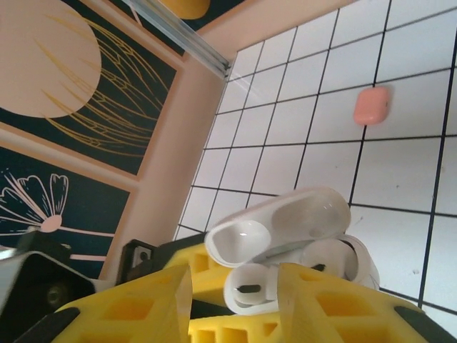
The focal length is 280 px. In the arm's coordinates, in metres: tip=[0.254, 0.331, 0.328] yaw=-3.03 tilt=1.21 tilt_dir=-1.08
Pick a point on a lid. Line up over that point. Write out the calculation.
Lid: at (285, 218)
Spot straight below the gripper: (264, 285)
Gap right in the image ≈ 0.013 m
Gap up in the image ≈ 0.023 m
Image right, in the arm's axes = (cos(yaw), sin(yaw)) = (cos(-3.03), sin(-3.03)) = (-0.994, -0.111)
Image up, in the arm's axes = (-sin(yaw), cos(yaw)) = (0.111, -0.994)
Move = gap right × image right + gap up × image up = 0.013 × (-0.994, -0.111) + 0.023 × (0.111, -0.994) = (-0.010, -0.024) m
Target = tip + move = (0.254, 0.331) + (-0.010, -0.024) = (0.244, 0.307) m
Distance to move = √((-0.010)² + (-0.024)²) = 0.026 m
Lined up already (within 0.02 m)? 0.026 ≥ 0.02, so no
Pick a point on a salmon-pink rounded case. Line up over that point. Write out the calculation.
Salmon-pink rounded case: at (371, 105)
Spot straight below the gripper: (264, 285)
Gap right in the image ≈ 0.012 m
Gap up in the image ≈ 0.290 m
Image right, in the arm's axes = (cos(yaw), sin(yaw)) = (cos(-3.03), sin(-3.03)) = (-0.994, -0.111)
Image up, in the arm's axes = (-sin(yaw), cos(yaw)) = (0.111, -0.994)
Move = gap right × image right + gap up × image up = 0.012 × (-0.994, -0.111) + 0.290 × (0.111, -0.994) = (0.020, -0.290) m
Target = tip + move = (0.254, 0.331) + (0.020, -0.290) = (0.274, 0.041) m
Distance to move = √(0.020² + (-0.290)²) = 0.291 m
Lined up already (within 0.02 m)? 0.291 ≥ 0.02, so no
